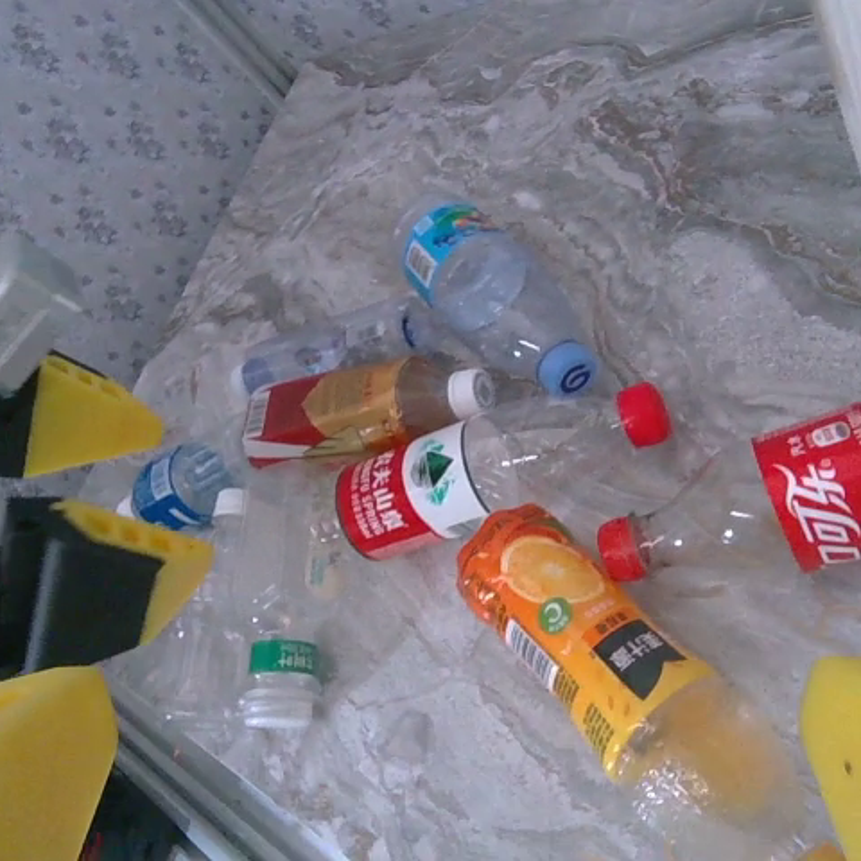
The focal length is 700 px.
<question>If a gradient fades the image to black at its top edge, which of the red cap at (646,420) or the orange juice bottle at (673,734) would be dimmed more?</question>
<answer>the red cap</answer>
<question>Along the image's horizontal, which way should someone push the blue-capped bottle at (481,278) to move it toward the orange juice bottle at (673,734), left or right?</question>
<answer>right</answer>
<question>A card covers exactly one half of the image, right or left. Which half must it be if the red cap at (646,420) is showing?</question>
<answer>left</answer>
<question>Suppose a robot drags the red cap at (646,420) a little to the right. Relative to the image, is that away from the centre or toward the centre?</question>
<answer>away from the centre</answer>
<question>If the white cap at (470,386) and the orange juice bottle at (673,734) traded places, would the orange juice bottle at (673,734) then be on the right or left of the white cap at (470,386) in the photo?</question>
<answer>left</answer>
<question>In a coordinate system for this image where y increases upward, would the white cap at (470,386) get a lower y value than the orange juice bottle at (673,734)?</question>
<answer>no</answer>
